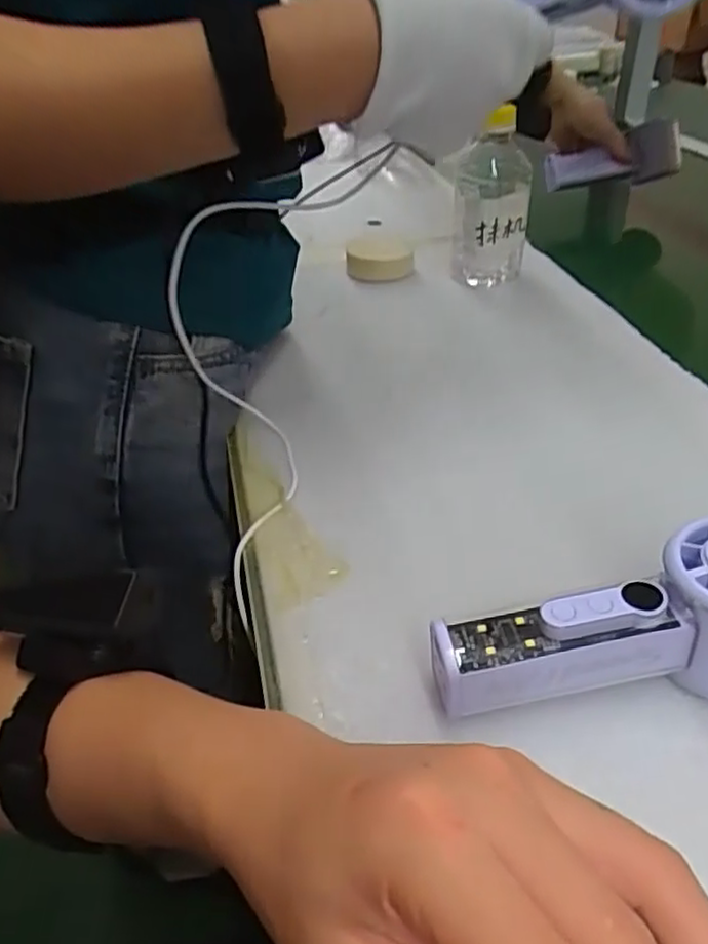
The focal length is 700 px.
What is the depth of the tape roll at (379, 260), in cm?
68.5
